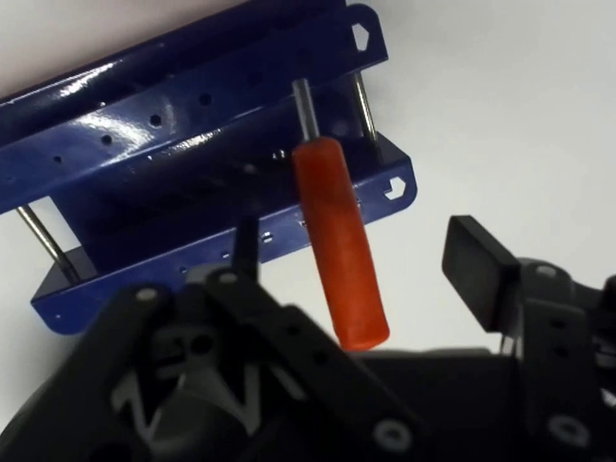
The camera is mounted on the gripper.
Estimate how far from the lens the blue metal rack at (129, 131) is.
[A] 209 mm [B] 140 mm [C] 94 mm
A
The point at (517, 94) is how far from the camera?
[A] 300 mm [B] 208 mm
A
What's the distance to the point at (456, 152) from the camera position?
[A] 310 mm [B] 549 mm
A
